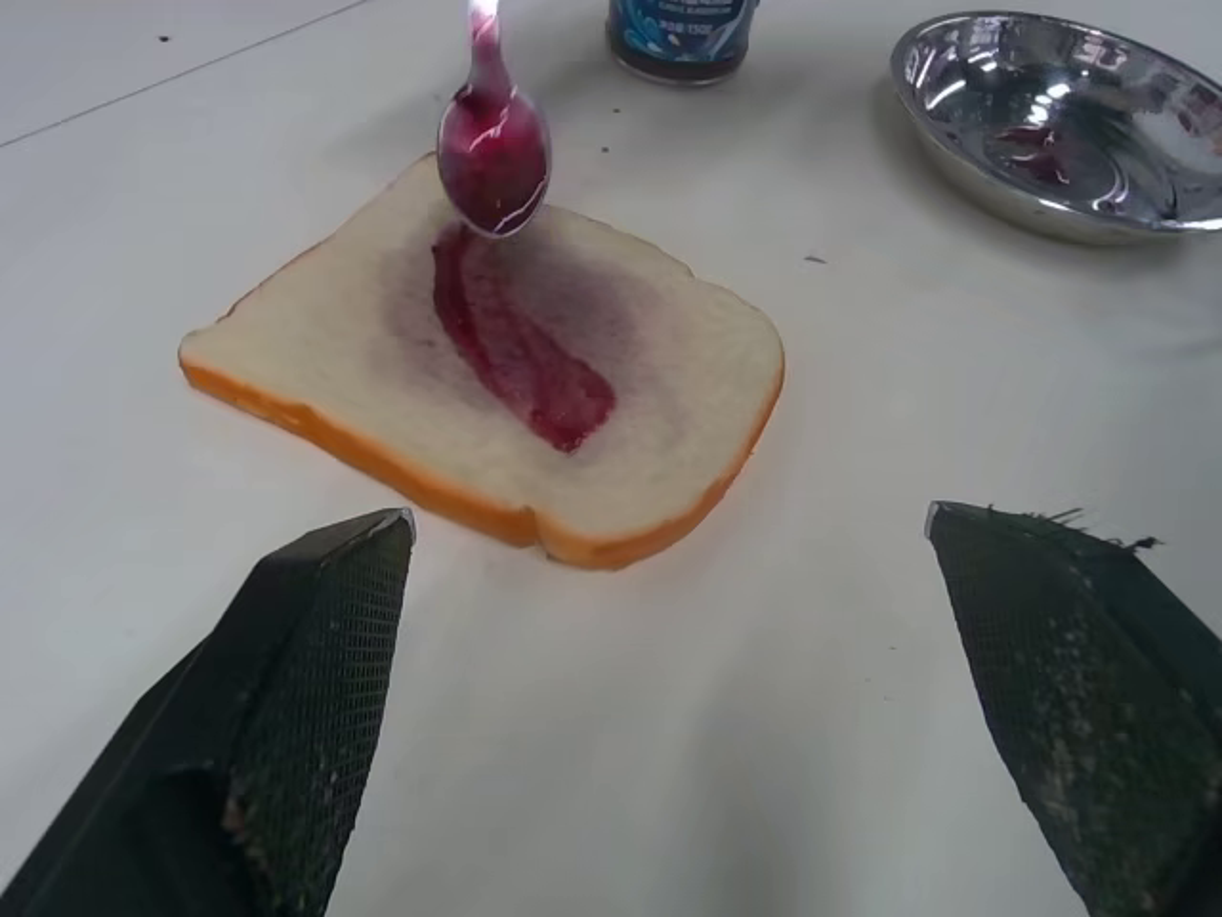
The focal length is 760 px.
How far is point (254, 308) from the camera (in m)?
0.199
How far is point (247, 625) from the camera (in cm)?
6.7
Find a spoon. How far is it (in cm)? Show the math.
Pixel: (493, 144)
Edges: (442, 118), (543, 118)
Apparent span = 543 - 442 = 101 px
True span ≈ 2.4 cm
Depth = focal length · true span / apparent span = 760 · 2.4 / 101 = 18.1 cm
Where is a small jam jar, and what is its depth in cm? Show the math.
Pixel: (682, 35)
Edges: (608, 42), (747, 42)
Apparent span = 747 - 608 = 139 px
True span ≈ 5.5 cm
Depth = focal length · true span / apparent span = 760 · 5.5 / 139 = 30.1 cm
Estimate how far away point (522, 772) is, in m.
0.147
